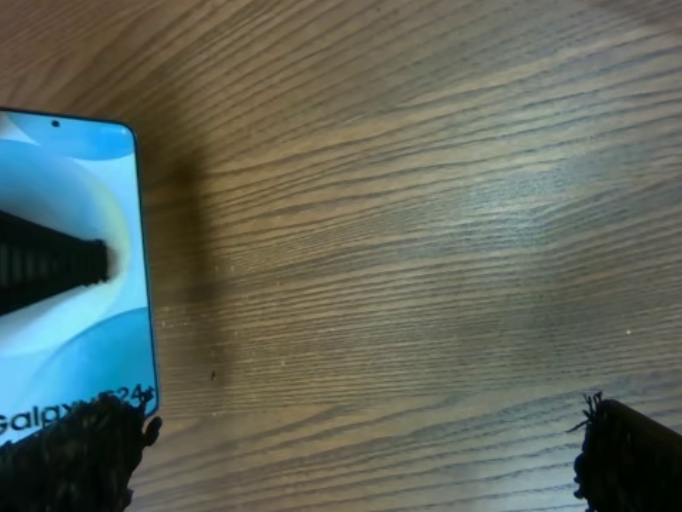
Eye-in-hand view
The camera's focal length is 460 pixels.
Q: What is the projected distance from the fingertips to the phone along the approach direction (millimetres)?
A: 103
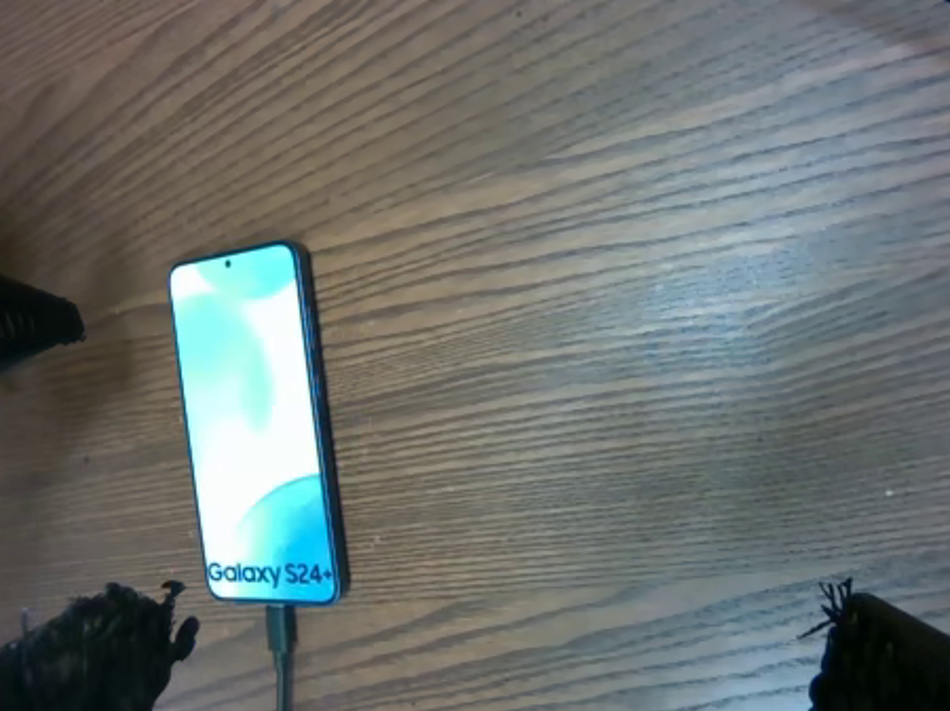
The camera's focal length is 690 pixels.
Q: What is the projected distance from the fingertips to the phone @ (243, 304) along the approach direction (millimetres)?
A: 212
